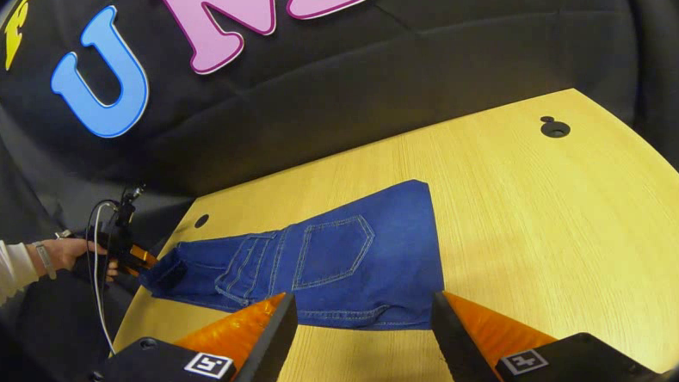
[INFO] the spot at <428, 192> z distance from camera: 35.6 centimeters
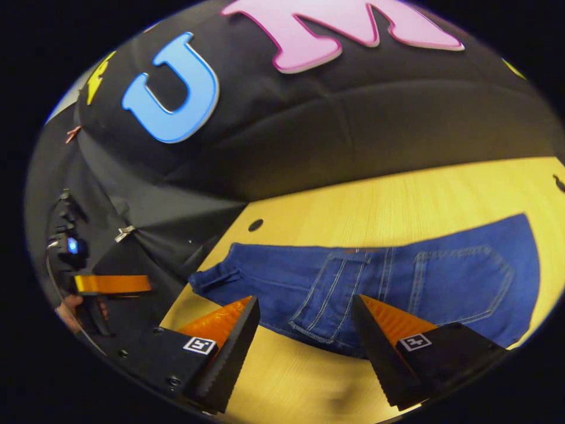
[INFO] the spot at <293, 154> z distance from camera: 39.6 centimeters
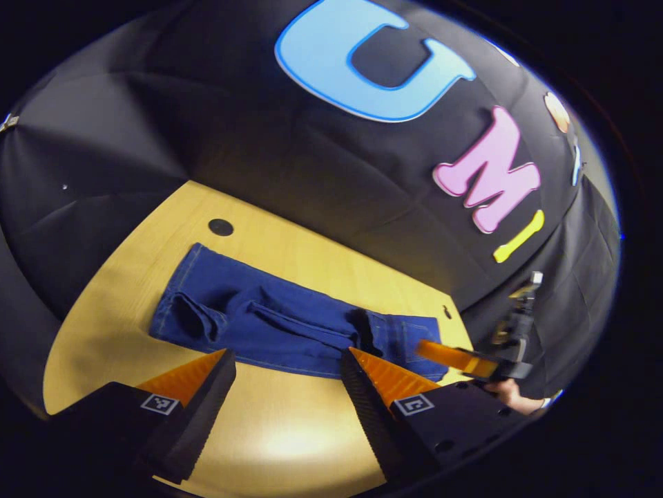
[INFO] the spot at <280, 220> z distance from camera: 52.2 centimeters
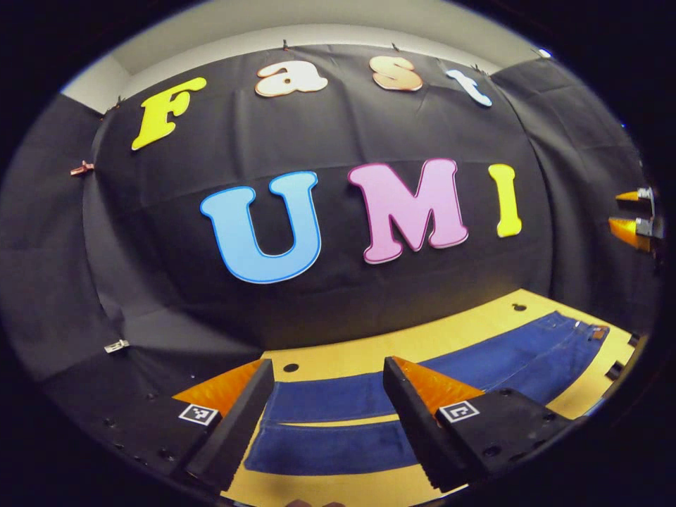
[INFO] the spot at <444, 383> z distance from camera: 9.0 centimeters
